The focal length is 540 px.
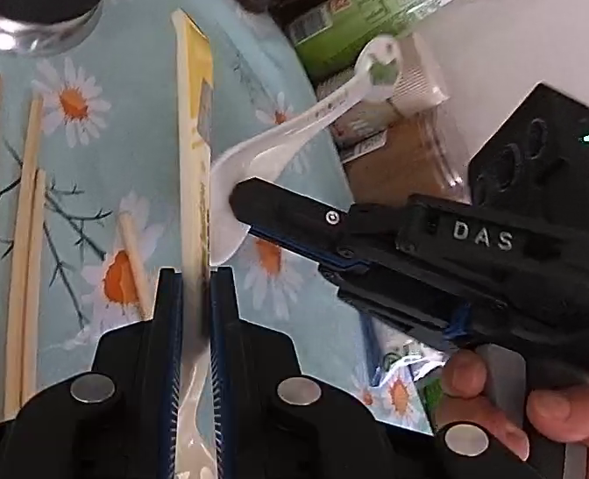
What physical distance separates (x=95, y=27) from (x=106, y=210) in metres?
0.093

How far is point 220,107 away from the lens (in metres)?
0.292

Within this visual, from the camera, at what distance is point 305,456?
7.7 centimetres

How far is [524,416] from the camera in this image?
185 millimetres

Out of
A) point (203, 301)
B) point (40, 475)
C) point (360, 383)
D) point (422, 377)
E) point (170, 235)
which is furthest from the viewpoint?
point (422, 377)

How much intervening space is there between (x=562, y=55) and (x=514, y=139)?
0.182 metres

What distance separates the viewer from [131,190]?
0.722 ft

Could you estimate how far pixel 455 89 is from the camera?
15.94 inches

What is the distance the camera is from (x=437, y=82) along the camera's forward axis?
13.77 inches

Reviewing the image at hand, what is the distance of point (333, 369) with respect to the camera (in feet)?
1.017

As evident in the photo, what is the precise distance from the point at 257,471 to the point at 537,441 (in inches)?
5.95

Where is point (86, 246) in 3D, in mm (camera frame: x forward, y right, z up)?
(192, -77, -4)

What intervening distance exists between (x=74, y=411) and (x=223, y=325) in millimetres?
36

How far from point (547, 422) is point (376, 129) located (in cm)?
25.5

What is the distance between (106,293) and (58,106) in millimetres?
78

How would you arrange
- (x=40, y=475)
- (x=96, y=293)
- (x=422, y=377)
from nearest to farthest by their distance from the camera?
(x=40, y=475), (x=96, y=293), (x=422, y=377)

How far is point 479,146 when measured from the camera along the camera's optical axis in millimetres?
407

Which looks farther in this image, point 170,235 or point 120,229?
point 170,235

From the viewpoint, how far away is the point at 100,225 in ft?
0.659

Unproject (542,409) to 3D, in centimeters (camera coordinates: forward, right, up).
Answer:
(17.1, 8.8, -6.2)

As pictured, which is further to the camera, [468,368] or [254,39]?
[254,39]

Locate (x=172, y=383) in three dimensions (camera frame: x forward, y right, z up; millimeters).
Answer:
(88, -20, -25)

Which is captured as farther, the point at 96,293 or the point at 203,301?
the point at 96,293
